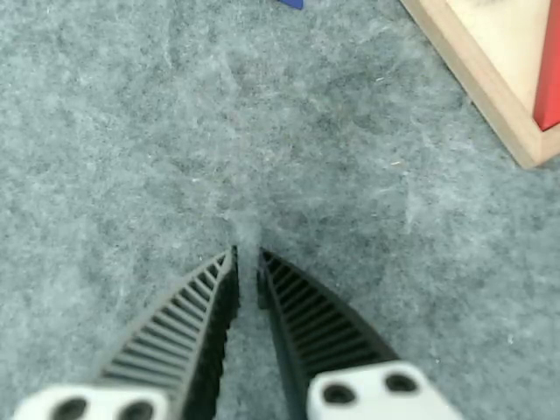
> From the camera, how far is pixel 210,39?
approx. 17.3 cm
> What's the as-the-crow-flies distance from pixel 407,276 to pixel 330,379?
approx. 8.5 cm
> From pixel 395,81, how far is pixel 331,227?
approx. 6.9 cm
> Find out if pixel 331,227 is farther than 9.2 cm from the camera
yes
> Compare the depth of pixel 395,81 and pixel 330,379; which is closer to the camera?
pixel 330,379
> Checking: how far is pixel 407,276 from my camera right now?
approx. 15.1 cm
